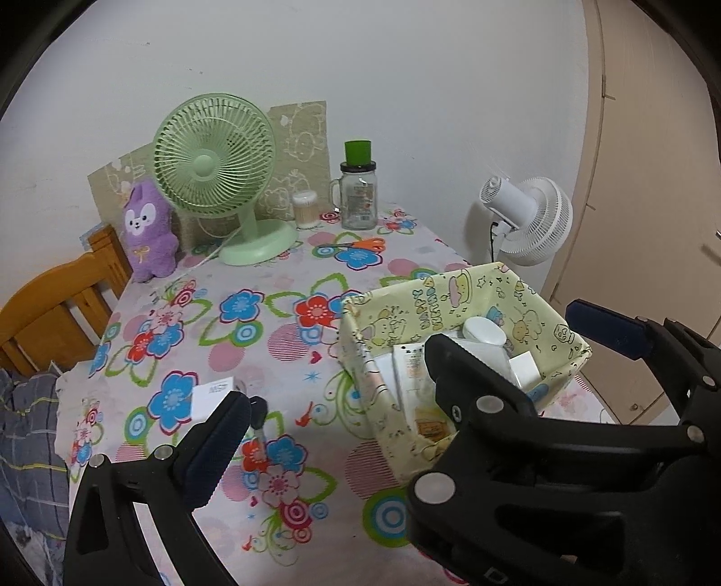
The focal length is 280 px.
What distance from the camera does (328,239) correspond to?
538mm

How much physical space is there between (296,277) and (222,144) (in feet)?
0.808

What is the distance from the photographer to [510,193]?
60.6cm

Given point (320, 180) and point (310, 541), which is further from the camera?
point (320, 180)

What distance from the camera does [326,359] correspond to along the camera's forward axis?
0.320m

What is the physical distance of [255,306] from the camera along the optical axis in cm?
39.3

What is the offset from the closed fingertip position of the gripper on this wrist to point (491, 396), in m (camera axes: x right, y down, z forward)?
(0.033, -0.014, -0.068)

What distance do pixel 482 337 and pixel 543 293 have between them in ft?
4.030

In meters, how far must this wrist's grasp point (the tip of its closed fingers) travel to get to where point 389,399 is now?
0.048

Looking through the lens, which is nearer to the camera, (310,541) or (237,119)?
(310,541)

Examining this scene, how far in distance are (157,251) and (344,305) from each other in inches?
18.55

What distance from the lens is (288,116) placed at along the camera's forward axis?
0.472m

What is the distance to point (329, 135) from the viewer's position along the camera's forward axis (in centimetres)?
53.3

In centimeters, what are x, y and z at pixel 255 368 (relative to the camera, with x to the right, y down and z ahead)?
(-12.9, 6.3, 31.0)

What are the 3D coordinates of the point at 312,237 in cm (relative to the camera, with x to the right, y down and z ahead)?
(-10.5, -15.9, 54.7)

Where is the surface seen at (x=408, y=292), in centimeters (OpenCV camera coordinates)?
(4.2, -2.1, 26.0)

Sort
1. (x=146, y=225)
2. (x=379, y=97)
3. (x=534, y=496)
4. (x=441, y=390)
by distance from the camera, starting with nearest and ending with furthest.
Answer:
(x=534, y=496) → (x=441, y=390) → (x=146, y=225) → (x=379, y=97)

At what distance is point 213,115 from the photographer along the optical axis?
10.63 inches

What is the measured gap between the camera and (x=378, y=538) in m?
0.175

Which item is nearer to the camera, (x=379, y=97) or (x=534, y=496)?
(x=534, y=496)

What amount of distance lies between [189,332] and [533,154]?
111.6 centimetres

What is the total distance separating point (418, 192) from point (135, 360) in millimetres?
758

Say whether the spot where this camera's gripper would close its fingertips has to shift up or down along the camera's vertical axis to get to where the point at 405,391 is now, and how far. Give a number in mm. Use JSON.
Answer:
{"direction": "down", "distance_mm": 37}

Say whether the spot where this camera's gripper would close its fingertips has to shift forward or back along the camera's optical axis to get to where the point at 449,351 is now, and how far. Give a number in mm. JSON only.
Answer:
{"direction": "back", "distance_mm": 42}

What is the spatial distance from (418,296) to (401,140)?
1.749ft

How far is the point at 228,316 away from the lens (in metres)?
0.379

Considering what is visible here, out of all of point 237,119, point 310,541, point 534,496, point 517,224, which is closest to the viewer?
point 534,496
